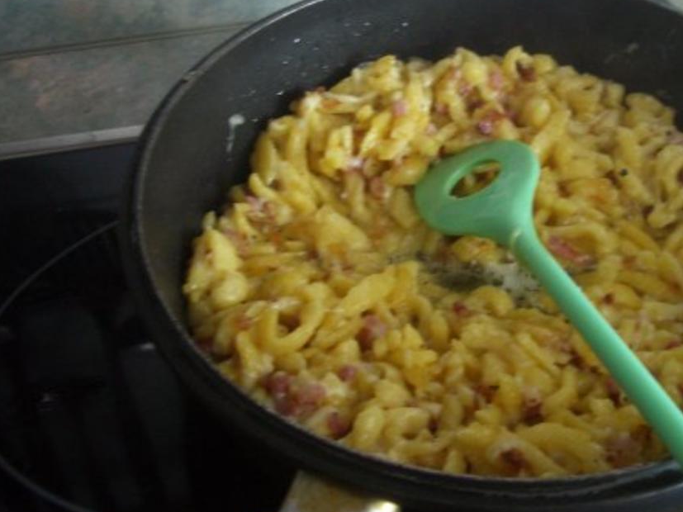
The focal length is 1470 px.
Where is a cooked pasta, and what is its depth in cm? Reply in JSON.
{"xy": [487, 345], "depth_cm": 53.7}
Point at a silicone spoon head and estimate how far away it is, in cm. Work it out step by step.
Pixel: (485, 202)
Opposite edges: (418, 209), (537, 178)
Size in pixels = √((537 − 418)² + (209 − 178)²) = 123 px
Physical size ≈ 4.8 cm
Depth = focal length × physical size ÷ size in pixels = 1470 × 4.8 ÷ 123 = 57.4 cm
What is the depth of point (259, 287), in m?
0.553
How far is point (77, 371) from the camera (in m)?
0.539
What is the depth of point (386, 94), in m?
0.613
